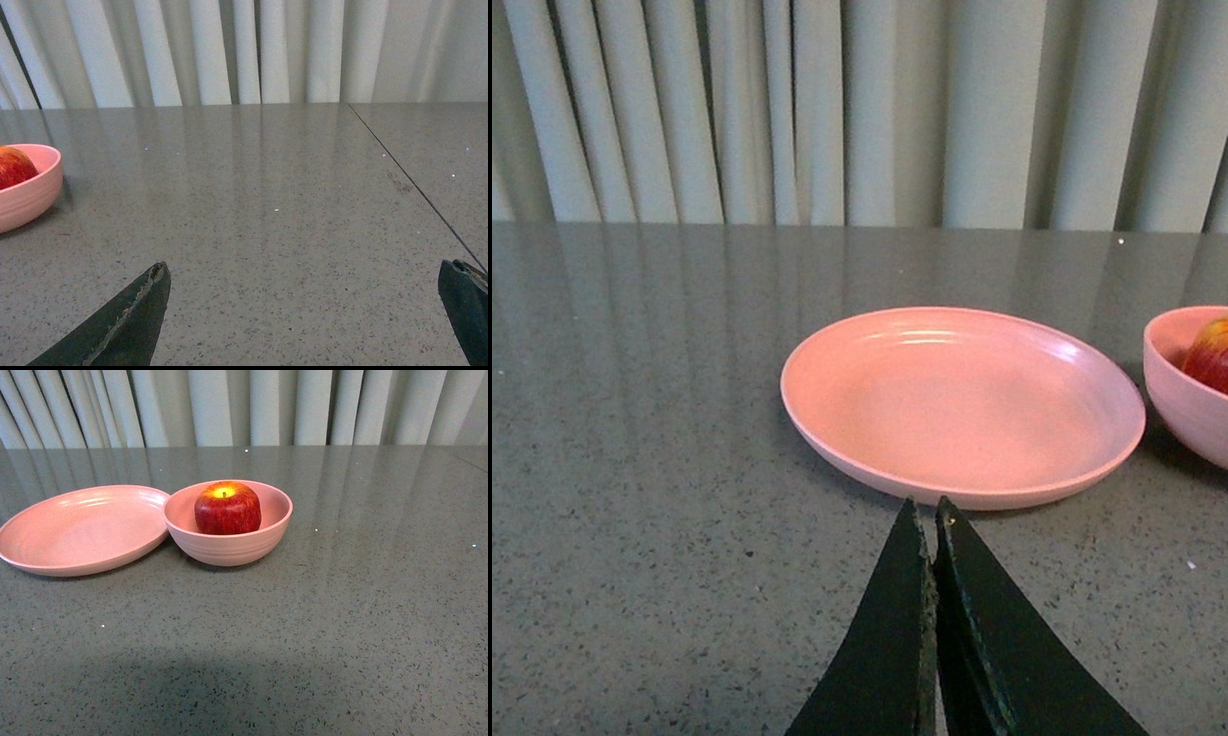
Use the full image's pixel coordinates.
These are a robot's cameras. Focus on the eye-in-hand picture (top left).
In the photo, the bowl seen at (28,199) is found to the left of the gripper.
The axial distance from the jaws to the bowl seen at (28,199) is 18.5 cm.
